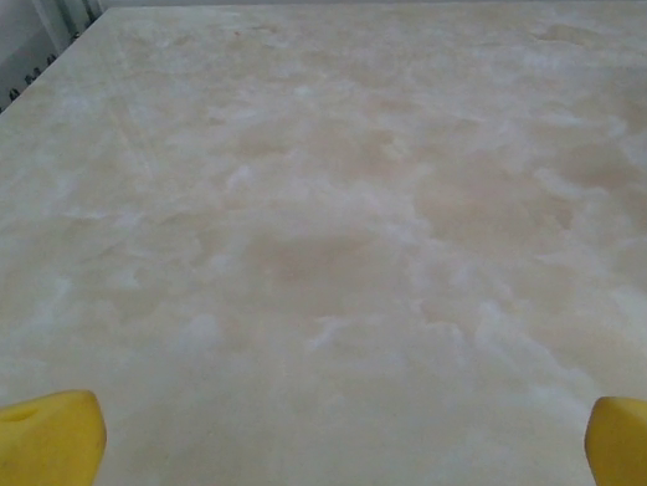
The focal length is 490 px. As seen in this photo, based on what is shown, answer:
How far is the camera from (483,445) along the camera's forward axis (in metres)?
0.152

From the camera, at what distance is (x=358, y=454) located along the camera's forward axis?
0.154 meters

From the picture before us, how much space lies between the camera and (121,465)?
6.23 inches

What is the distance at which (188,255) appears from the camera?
0.716 feet

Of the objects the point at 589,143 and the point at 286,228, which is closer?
the point at 286,228

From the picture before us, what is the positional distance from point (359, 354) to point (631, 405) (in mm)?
104

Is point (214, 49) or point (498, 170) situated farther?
point (214, 49)

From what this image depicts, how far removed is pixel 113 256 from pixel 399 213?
0.429 feet

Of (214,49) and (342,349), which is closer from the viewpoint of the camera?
(342,349)

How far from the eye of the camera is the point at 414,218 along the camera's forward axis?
0.222m

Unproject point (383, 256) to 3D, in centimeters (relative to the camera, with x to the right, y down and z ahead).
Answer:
(2.5, 0.6, 20.8)

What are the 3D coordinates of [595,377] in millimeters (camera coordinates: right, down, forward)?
(93, 46, 164)

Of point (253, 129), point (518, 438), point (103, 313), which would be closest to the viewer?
point (518, 438)

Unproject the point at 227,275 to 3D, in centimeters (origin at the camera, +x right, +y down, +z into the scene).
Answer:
(-4.0, 1.4, 20.8)

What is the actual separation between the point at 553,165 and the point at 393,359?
13.5 cm

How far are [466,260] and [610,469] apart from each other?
123mm

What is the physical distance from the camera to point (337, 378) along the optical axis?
17.2cm

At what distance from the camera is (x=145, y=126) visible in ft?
0.960

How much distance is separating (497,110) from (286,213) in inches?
5.47

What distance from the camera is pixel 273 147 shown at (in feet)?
0.878

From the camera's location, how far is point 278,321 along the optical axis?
191 mm

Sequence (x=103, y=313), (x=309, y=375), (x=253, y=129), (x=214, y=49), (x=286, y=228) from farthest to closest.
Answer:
(x=214, y=49)
(x=253, y=129)
(x=286, y=228)
(x=103, y=313)
(x=309, y=375)

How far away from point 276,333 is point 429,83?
192mm
